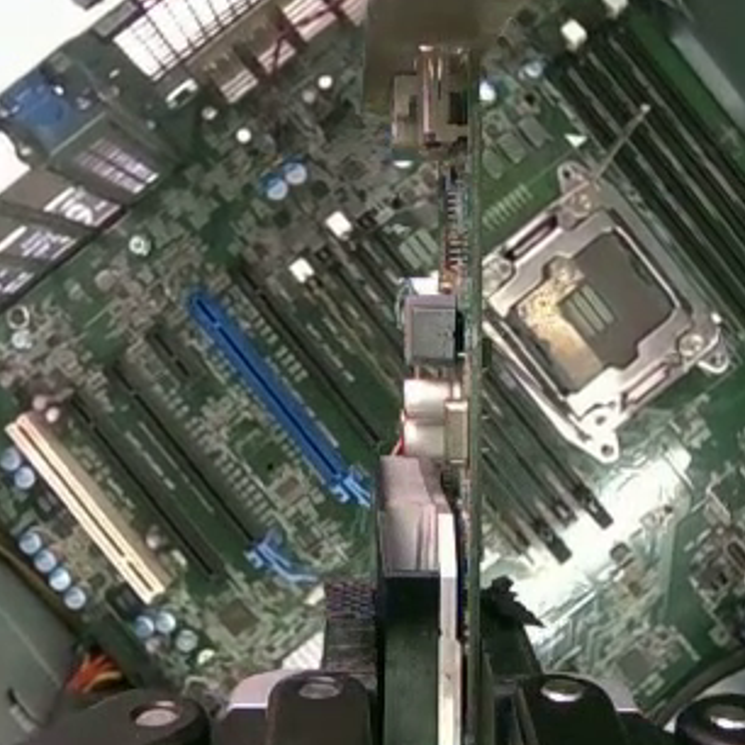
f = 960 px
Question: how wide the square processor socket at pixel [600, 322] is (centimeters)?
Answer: 7.4

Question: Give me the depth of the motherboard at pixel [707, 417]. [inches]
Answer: 14.7

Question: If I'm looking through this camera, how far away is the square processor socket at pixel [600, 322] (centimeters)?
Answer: 37.2

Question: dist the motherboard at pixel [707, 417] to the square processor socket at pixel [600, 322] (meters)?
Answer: 0.057

